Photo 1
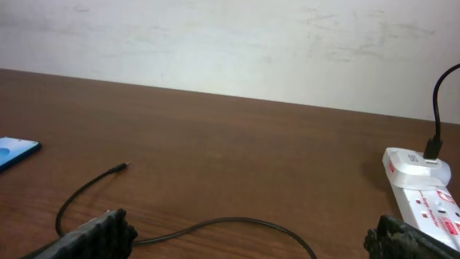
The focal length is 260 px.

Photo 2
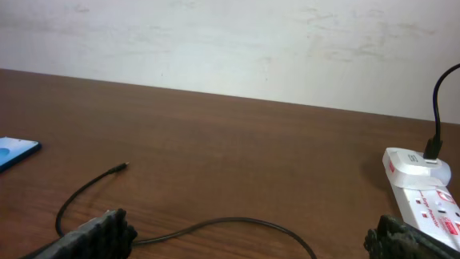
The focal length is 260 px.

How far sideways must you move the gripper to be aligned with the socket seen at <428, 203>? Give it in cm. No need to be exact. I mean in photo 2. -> 21 cm to the right.
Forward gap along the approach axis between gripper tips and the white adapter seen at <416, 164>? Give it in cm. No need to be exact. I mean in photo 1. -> 21 cm.
